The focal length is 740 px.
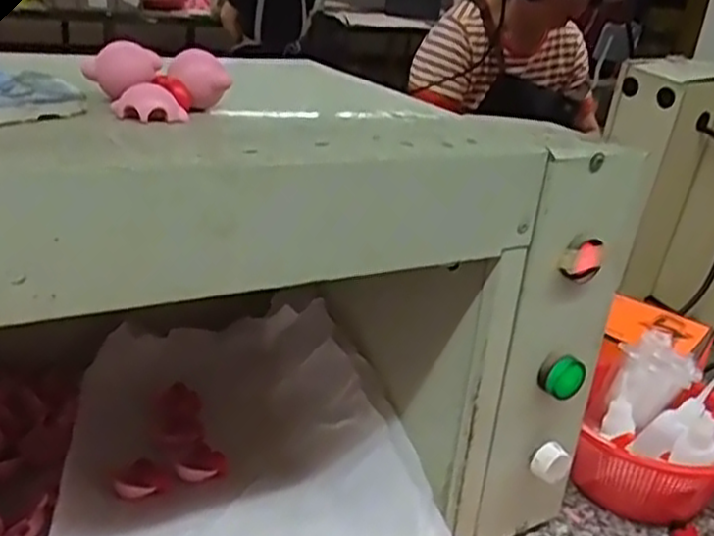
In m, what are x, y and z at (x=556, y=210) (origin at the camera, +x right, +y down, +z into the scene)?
(0.113, -0.033, 0.417)

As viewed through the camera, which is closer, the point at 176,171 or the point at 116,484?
the point at 176,171

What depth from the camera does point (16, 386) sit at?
571 millimetres

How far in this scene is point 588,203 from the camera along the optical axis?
0.430m

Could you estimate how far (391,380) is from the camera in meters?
0.532

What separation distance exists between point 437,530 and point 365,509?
2.25 inches

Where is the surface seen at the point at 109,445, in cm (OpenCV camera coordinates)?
(-18.0, 12.8, 53.3)

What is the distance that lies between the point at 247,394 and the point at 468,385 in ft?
0.719

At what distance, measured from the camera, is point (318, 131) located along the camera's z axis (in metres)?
0.355

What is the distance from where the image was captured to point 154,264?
29.6cm

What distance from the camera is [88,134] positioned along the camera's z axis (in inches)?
12.20

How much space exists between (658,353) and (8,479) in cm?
49.5

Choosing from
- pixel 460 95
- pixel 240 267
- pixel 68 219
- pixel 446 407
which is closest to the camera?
pixel 68 219

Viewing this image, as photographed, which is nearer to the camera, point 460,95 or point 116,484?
point 116,484

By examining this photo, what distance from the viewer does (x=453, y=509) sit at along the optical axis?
482 millimetres

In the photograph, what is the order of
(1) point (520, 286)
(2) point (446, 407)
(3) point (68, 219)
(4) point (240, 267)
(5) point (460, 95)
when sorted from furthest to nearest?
1. (5) point (460, 95)
2. (2) point (446, 407)
3. (1) point (520, 286)
4. (4) point (240, 267)
5. (3) point (68, 219)

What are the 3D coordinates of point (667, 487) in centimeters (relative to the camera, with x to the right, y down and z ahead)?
(22.7, 16.0, 53.7)

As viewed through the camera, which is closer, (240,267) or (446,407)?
(240,267)

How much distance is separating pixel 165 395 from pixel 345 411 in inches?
6.29

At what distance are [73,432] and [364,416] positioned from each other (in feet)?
0.691

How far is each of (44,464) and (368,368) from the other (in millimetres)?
236

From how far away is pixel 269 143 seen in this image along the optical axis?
335 mm

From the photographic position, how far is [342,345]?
559 mm
